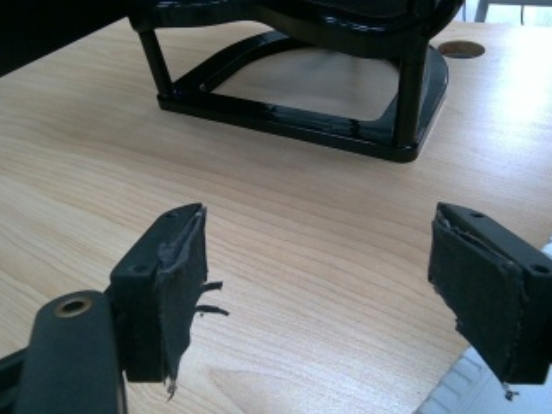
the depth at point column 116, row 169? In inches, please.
12.9

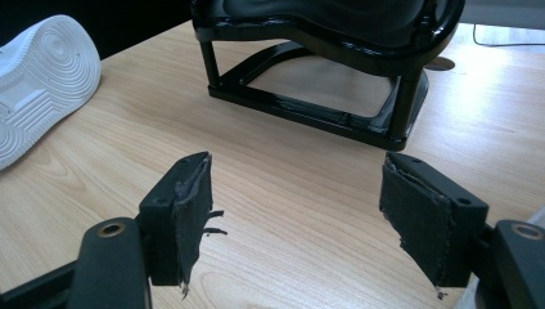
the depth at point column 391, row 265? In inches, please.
8.0

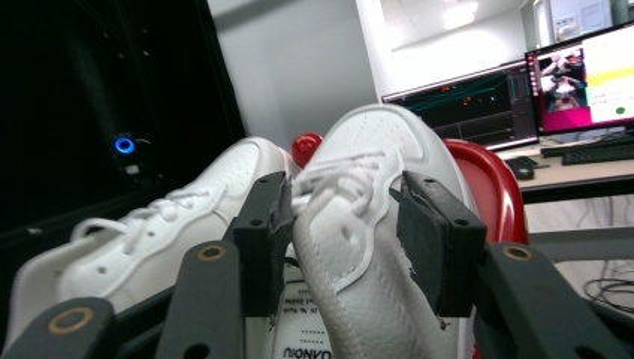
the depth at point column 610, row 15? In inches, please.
137.9

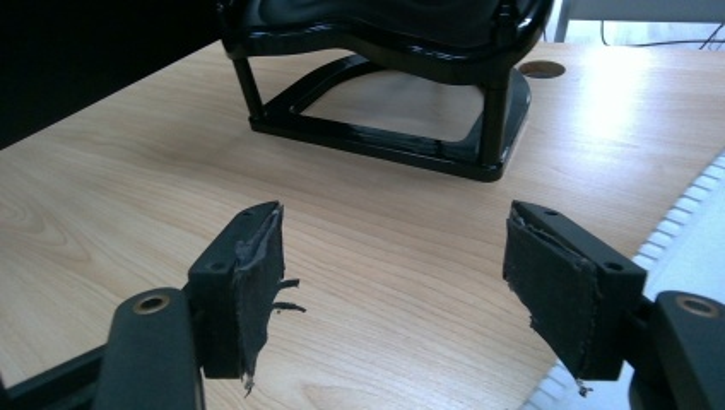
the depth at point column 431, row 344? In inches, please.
8.1

